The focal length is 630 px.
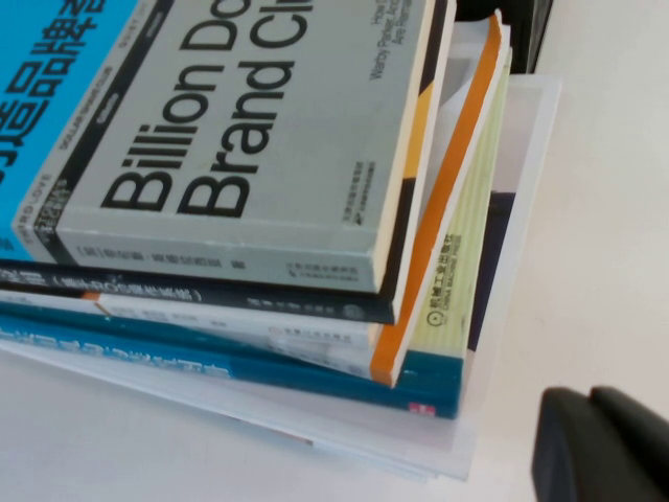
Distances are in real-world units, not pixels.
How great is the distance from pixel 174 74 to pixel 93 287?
0.085 metres

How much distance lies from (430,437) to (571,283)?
12.7 centimetres

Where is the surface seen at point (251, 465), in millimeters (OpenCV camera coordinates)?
(-35, 89, 283)

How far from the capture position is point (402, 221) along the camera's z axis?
213 mm

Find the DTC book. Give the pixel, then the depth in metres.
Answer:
(262,116), 0.219 metres

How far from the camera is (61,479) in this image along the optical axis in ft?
0.969

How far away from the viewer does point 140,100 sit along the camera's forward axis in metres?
0.234

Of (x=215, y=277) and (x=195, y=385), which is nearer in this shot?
(x=215, y=277)

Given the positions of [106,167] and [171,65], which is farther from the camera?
[171,65]

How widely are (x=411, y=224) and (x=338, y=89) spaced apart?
0.054 metres

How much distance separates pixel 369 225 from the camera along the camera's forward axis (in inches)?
7.31

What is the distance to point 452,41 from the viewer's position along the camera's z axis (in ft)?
0.990

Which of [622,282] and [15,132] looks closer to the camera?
[15,132]

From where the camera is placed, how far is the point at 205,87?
0.761 ft

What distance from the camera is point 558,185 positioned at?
34.6 cm

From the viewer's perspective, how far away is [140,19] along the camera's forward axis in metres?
0.263

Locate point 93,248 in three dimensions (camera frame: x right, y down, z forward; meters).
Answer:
(-0.077, -0.006, 0.207)

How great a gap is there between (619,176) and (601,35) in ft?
0.402
